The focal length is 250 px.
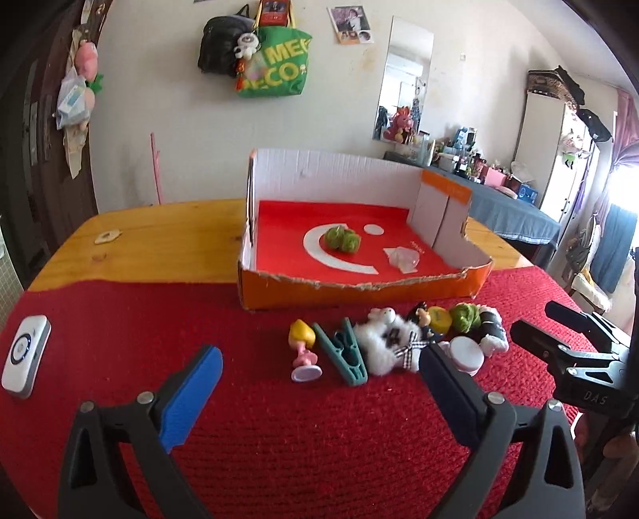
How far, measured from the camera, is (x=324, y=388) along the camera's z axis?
161mm

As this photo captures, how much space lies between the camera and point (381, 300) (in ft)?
0.769

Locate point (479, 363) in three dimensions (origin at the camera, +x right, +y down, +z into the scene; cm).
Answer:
(13.9, 7.9, 16.6)

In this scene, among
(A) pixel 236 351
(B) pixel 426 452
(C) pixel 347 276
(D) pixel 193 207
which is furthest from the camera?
(D) pixel 193 207

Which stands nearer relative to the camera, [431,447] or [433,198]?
[431,447]

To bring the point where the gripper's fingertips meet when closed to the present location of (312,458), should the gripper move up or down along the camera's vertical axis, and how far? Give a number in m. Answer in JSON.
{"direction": "down", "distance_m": 0.079}

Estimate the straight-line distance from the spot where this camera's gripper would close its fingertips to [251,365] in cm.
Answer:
7.0

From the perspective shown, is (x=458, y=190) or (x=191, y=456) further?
(x=458, y=190)

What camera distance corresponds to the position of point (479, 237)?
0.457m

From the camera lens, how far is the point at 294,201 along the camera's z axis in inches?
14.46

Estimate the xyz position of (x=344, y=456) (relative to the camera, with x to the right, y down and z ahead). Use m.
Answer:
(0.017, 0.115, 0.121)

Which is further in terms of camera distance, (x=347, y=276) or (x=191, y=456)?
(x=347, y=276)

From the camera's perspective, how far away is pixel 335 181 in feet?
1.176

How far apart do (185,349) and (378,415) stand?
153 mm

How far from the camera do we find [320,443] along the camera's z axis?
0.127 metres

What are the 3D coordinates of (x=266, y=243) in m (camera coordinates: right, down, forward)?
(-0.066, -0.036, 0.312)

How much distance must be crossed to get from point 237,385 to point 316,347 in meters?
0.070

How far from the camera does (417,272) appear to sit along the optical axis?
0.994 ft

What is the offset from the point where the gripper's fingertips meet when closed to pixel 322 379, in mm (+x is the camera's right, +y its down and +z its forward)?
(4, 44, 36)

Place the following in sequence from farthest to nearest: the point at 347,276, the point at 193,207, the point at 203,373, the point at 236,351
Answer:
the point at 193,207 > the point at 347,276 > the point at 236,351 > the point at 203,373

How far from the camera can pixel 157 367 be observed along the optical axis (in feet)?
0.479

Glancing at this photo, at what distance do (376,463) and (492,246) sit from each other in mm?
498

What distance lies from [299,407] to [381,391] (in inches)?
2.45

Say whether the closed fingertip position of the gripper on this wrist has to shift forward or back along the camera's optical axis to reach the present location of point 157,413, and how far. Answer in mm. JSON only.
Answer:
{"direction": "back", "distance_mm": 76}

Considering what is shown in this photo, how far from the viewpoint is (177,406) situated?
2.44 inches

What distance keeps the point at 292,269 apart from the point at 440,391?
0.215 meters

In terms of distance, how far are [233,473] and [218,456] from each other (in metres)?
0.014
